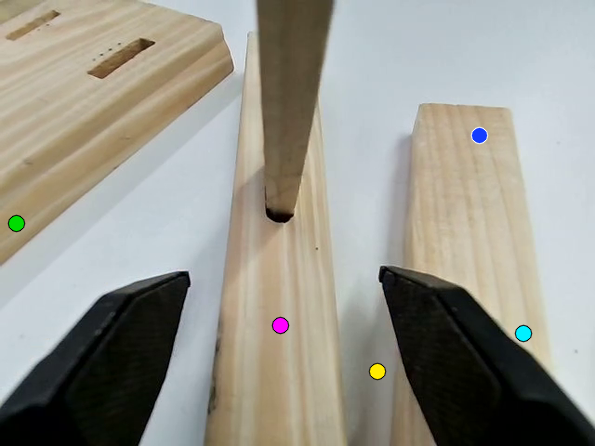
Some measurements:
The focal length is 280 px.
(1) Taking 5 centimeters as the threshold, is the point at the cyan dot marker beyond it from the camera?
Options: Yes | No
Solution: Yes
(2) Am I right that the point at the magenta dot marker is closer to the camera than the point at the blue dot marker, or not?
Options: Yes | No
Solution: Yes
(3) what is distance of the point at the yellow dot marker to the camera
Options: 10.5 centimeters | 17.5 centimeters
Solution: 10.5 centimeters
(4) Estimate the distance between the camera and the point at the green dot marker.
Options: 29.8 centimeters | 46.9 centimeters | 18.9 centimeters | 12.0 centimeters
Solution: 12.0 centimeters
